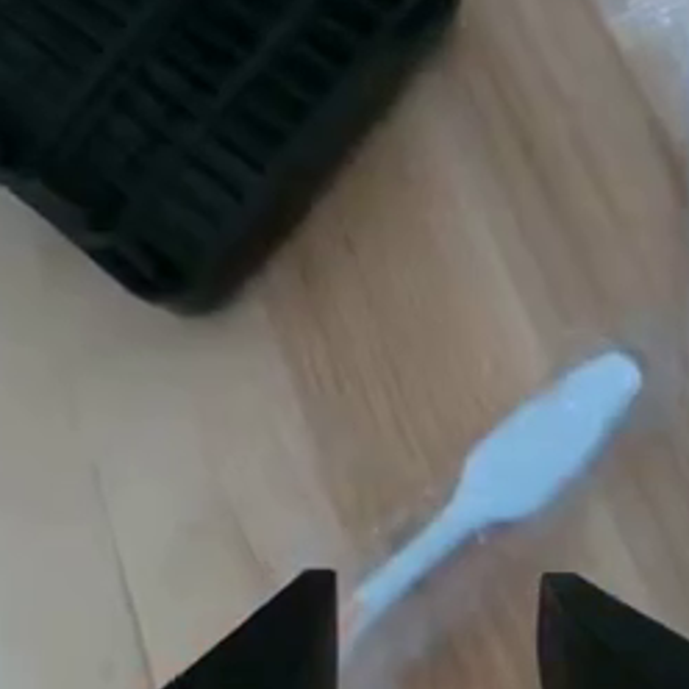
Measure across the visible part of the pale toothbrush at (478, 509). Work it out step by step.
Actual size ≈ 6.4 cm
Edge pixels: (352, 636), (631, 357)
Apparent size = sqrt((631 - 352)^2 + (636 - 357)^2) = 395 px
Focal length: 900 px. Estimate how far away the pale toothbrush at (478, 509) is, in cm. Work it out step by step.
Distance = focal length * actual size / apparent size = 900 * 6.4 / 395 = 14.6 cm
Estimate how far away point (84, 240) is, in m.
0.167
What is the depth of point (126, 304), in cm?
18.1
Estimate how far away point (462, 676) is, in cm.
14.8
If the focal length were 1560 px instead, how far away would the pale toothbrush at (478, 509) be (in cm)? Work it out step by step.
Distance = focal length * actual size / apparent size = 1560 * 6.4 / 395 = 25.3 cm
